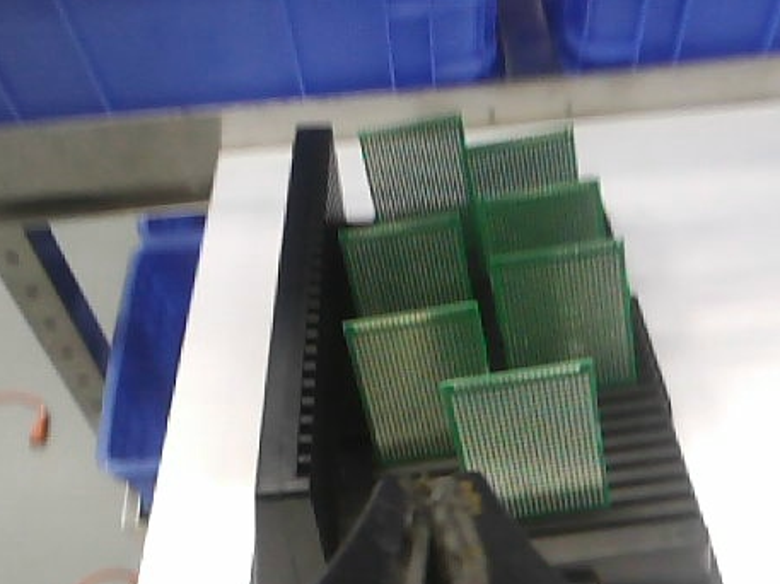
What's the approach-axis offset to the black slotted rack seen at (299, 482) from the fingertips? 0.161 metres
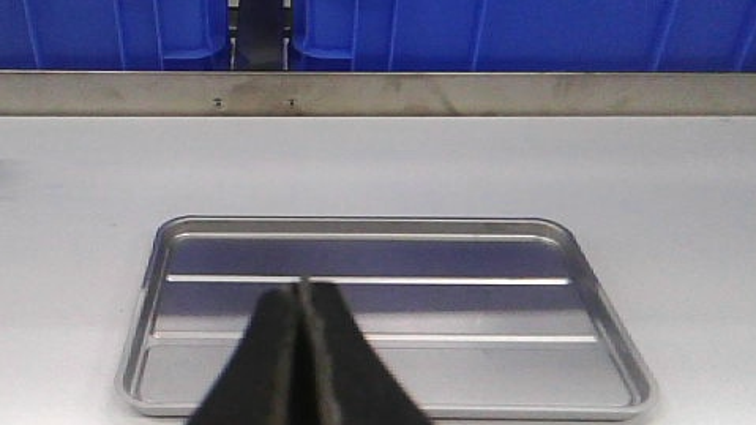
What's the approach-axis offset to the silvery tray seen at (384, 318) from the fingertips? 0.222 metres
